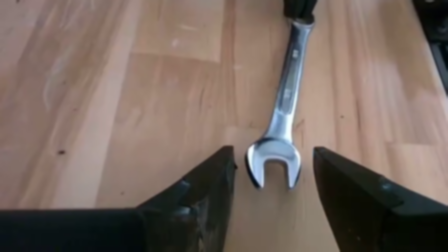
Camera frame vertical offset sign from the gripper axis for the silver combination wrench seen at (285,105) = up
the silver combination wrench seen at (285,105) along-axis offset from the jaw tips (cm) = 2
